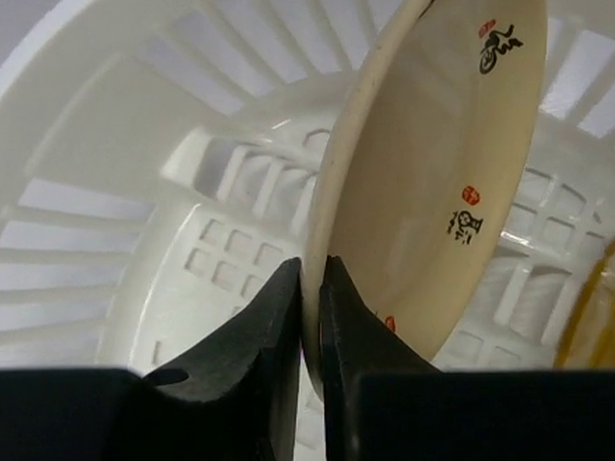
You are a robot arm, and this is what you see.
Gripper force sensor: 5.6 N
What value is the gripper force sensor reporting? The gripper force sensor is reporting 5.6 N.
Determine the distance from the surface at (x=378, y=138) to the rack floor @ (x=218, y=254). Close to 21.7 centimeters.
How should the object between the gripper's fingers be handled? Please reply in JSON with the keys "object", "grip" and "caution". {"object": "cream dish", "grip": "hold firmly by the rim, with one finger on each side", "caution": "move slowly and avoid knocking it against the surrounding plastic"}
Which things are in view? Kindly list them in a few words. Cream dish, white slatted rack, dark gripper fingers, partial amber-coloured object
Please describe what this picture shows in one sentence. A dark two-fingered gripper is holding the rim of a cream dish with small black and red designs, above a white slatted plastic rack or basket.
